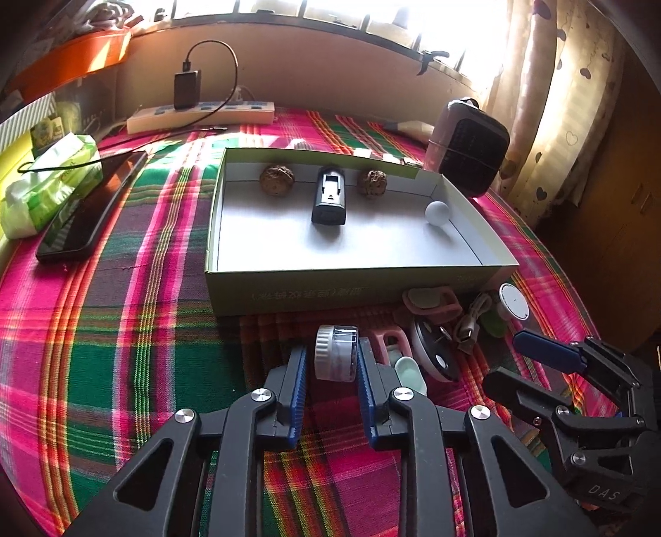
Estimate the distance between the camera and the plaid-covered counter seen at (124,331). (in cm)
Approx. 10.7 centimetres
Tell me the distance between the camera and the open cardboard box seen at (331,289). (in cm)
Approx. 13.2 centimetres
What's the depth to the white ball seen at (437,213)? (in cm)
Approx. 23.1 centimetres
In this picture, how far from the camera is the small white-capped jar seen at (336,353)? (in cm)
Approx. 10.5 centimetres
